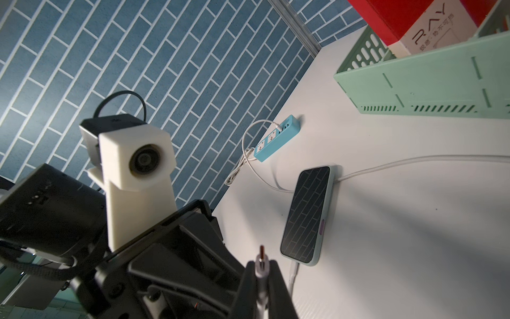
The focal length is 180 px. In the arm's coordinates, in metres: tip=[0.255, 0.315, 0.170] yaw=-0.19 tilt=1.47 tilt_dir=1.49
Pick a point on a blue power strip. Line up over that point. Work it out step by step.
Blue power strip: at (277, 138)
Spot straight below the gripper: below the image
Gap right in the image ≈ -0.063 m
Gap up in the image ≈ 0.389 m
Image right, in the arm's axes = (cos(yaw), sin(yaw)) = (cos(-0.19), sin(-0.19)) = (0.982, -0.189)
Image up, in the arm's axes = (-sin(yaw), cos(yaw)) = (0.189, 0.982)
Move = gap right * image right + gap up * image up = -0.063 * (0.982, -0.189) + 0.389 * (0.189, 0.982) = (0.012, 0.394) m
New position = tip + move = (0.255, 0.315) + (0.012, 0.394) = (0.267, 0.709) m
Distance to move = sqrt(0.012^2 + 0.394^2) = 0.394 m
Lined up to begin with (within 0.02 m)? 0.394 >= 0.02, so no
